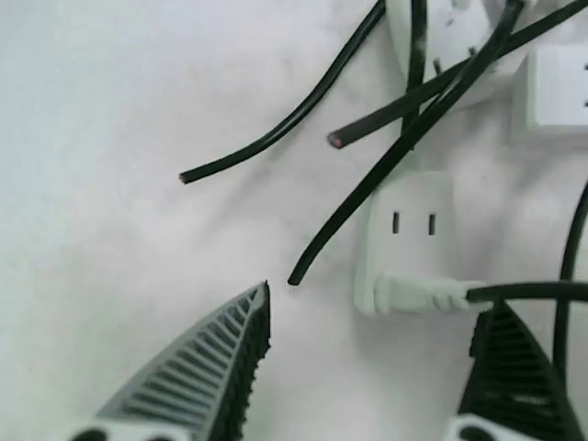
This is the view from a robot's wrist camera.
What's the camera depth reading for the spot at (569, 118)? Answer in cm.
I'd estimate 12.8 centimetres.
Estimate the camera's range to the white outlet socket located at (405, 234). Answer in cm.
That's 14.3 centimetres.
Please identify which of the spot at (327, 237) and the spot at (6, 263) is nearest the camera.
The spot at (327, 237) is nearer.
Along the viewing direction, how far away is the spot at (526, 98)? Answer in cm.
Close to 13.3 centimetres.
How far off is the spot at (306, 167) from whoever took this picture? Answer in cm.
Its depth is about 16.8 centimetres.
